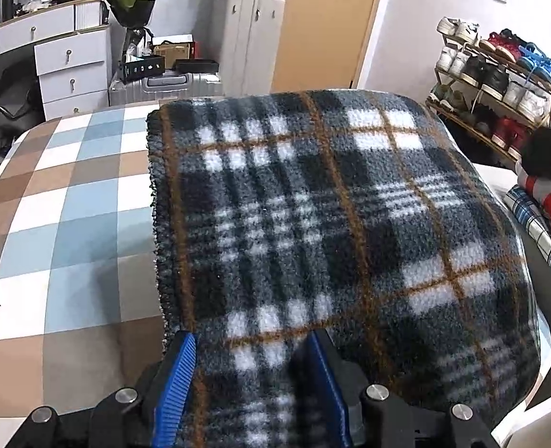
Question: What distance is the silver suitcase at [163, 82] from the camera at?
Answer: about 1062 mm

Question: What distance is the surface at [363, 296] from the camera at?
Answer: about 115 mm

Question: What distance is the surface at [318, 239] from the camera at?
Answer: about 124 mm

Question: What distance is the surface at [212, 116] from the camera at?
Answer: about 144 mm

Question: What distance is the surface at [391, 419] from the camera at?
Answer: about 59 mm

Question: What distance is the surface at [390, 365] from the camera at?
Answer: about 105 mm

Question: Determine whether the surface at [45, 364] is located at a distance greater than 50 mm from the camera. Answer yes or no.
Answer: yes

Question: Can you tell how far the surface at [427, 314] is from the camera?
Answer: about 110 mm

